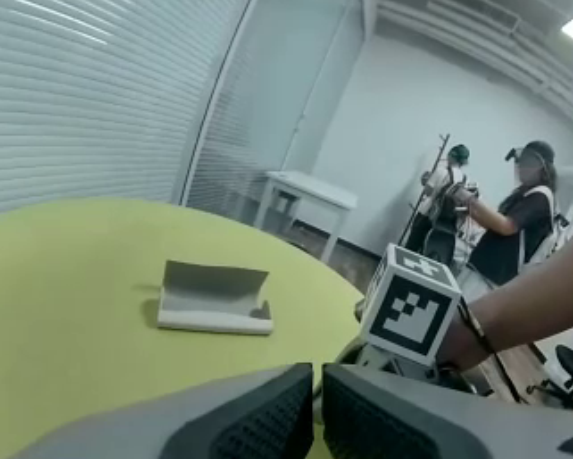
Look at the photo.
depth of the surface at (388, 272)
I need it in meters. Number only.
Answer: 0.196
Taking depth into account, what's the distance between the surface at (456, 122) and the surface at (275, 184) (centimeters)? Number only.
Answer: 231.9
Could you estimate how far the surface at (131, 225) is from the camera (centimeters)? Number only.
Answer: 54.2
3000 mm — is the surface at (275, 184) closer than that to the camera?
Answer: Yes.
